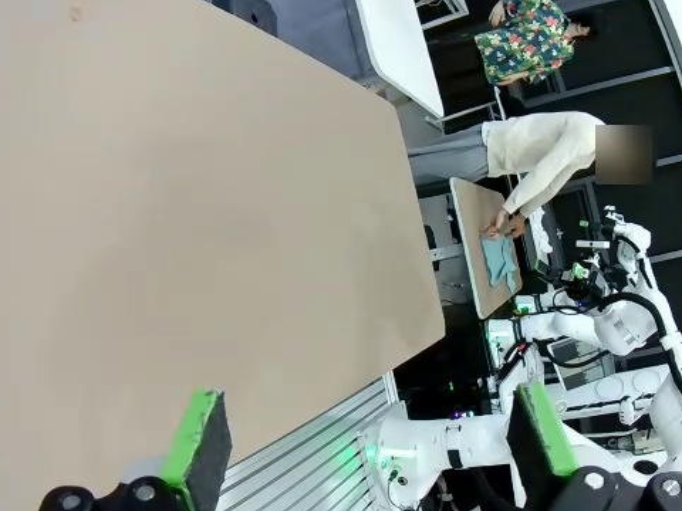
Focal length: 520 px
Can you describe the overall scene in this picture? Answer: The view is turned sideways and shows an indoor workspace with a large, bare tan tabletop filling much of the left side. On the right, a person in a cream top handles a light blue cloth at a smaller table near white robot arms, while someone in a floral shirt stands further back. Two gripper fingers with green and black pads reach in from the bottom edge.
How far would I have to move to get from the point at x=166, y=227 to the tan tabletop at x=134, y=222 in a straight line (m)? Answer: 0.046 m.
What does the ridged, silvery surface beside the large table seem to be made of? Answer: It seems to be made of metal, possibly aluminium.
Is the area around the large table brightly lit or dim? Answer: Brightly lit
